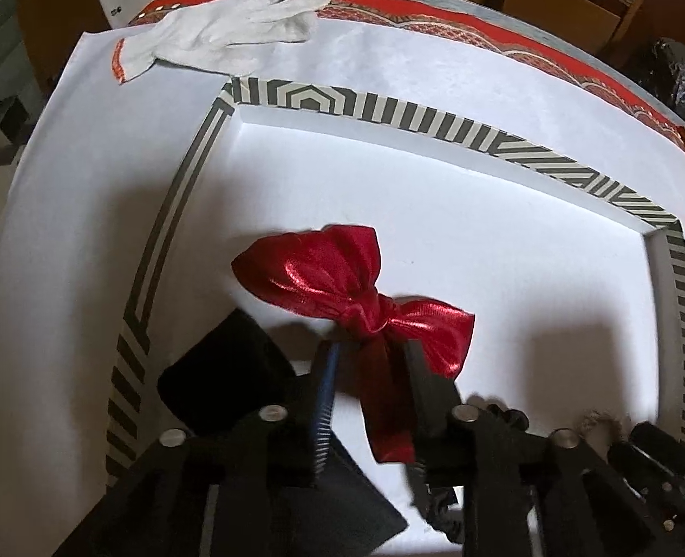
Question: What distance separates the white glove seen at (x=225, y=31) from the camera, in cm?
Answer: About 19.5 cm.

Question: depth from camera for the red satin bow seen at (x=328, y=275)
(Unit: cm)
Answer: About 12.6 cm.

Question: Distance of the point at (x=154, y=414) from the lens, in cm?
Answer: About 12.1 cm.

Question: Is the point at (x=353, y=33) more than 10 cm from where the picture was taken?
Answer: Yes.

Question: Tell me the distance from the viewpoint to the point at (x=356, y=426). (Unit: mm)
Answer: About 133 mm.

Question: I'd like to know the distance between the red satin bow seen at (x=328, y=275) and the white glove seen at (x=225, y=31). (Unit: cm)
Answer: About 22.0 cm.

